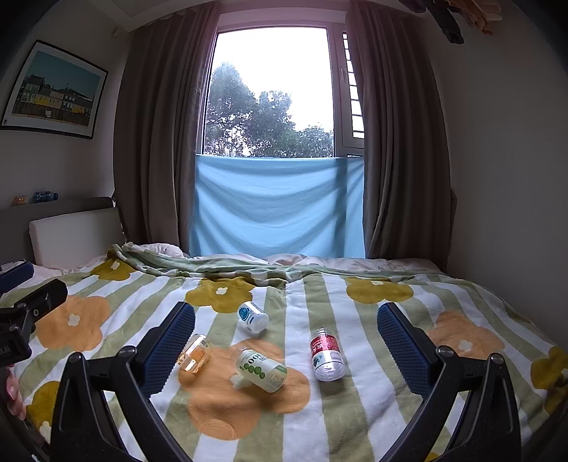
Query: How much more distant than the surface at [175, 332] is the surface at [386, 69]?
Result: Along the optical axis, the surface at [386, 69] is offset behind the surface at [175, 332] by 77.5 centimeters.
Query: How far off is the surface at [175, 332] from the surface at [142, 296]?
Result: The real-world distance between the surface at [142, 296] and the surface at [175, 332] is approximately 71.7 centimeters.
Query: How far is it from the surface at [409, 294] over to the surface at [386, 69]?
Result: The distance of the surface at [409, 294] from the surface at [386, 69] is about 122.1 centimeters.
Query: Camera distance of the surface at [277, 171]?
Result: The depth of the surface at [277, 171] is 124.8 centimeters.
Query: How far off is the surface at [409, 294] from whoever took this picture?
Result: The surface at [409, 294] appears at a camera distance of 62.4 centimeters.
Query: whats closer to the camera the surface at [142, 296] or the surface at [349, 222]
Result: Comparing the surface at [142, 296] with the surface at [349, 222], the nearer to the camera is the surface at [142, 296].
